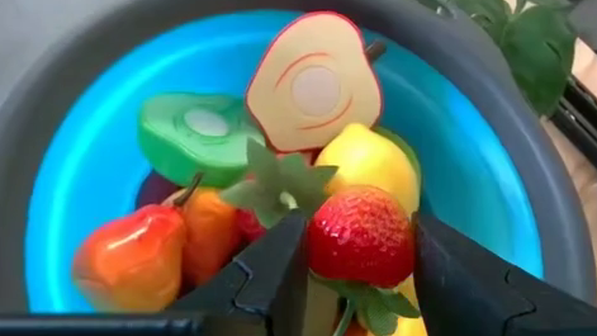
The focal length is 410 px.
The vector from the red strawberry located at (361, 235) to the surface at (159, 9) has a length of 11.7 cm.
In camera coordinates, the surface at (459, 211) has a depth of 18.5 cm.
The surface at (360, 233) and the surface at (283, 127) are 9.0 cm apart.
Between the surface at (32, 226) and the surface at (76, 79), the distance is 4.9 cm.
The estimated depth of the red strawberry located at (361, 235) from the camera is 9.4 cm.
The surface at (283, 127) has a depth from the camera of 17.6 cm.
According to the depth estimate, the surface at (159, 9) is 15.4 cm from the camera.
